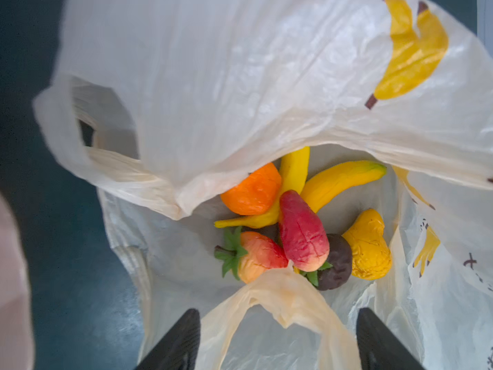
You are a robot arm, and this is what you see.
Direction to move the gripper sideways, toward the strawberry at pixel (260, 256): left.
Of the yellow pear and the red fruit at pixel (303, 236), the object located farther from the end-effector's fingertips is the yellow pear.
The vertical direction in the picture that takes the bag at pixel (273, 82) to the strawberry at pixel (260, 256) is down.
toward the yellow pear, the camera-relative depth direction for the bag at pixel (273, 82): farther
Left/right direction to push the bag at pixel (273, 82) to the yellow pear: right.
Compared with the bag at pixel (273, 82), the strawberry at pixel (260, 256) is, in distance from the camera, farther.
